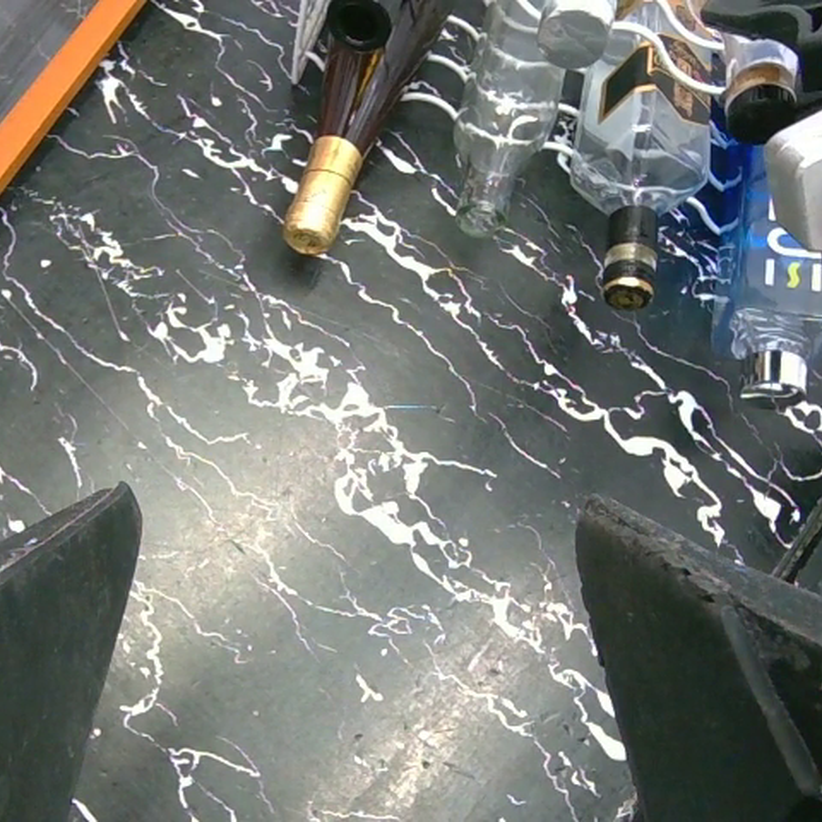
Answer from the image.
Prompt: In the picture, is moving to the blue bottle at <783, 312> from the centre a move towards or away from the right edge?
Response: towards

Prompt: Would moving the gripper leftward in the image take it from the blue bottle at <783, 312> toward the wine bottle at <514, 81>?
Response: yes

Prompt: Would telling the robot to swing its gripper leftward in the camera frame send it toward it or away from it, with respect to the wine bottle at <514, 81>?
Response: away from it

